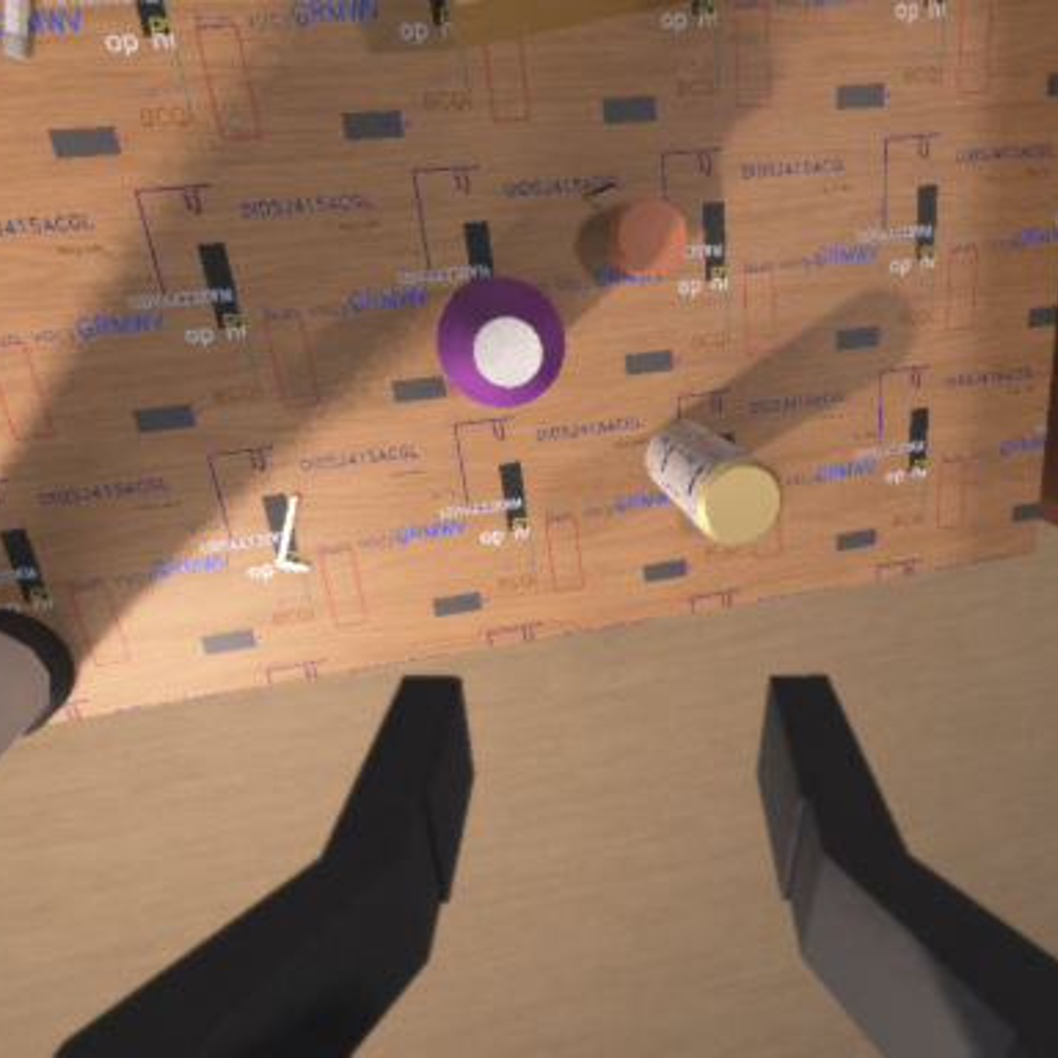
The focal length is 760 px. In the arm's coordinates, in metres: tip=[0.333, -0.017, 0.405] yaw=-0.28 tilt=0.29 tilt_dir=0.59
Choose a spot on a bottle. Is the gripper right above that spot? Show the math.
Bottle: at (500, 343)
Where the gripper would land: (503, 406)
Gap right in the image: about -0.002 m
Gap up in the image: about 0.036 m
Image right, in the arm's axes = (cos(yaw), sin(yaw)) = (cos(-0.28), sin(-0.28)) = (0.961, -0.276)
Image up, in the arm's axes = (-sin(yaw), cos(yaw)) = (0.276, 0.961)
Move = gap right * image right + gap up * image up = -0.002 * (0.961, -0.276) + 0.036 * (0.276, 0.961) = (0.008, 0.035) m
Goal = tip + move = (0.333, -0.017) + (0.008, 0.035) = (0.341, 0.018) m
Length of the move = sqrt(0.008^2 + 0.035^2) = 0.036 m
Lined up (within 0.02 m)? 0.036 >= 0.02, so no
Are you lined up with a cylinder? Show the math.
Cylinder: at (648, 238)
Where the gripper would land: (503, 406)
Gap right in the image: about 0.099 m
Gap up in the image: about 0.088 m
Image right, in the arm's axes = (cos(yaw), sin(yaw)) = (cos(-0.28), sin(-0.28)) = (0.961, -0.276)
Image up, in the arm's axes = (-sin(yaw), cos(yaw)) = (0.276, 0.961)
Move = gap right * image right + gap up * image up = 0.099 * (0.961, -0.276) + 0.088 * (0.276, 0.961) = (0.119, 0.057) m
Goal = tip + move = (0.333, -0.017) + (0.119, 0.057) = (0.452, 0.040) m
Length of the move = sqrt(0.119^2 + 0.057^2) = 0.132 m
Lined up (within 0.02 m)? 0.132 >= 0.02, so no
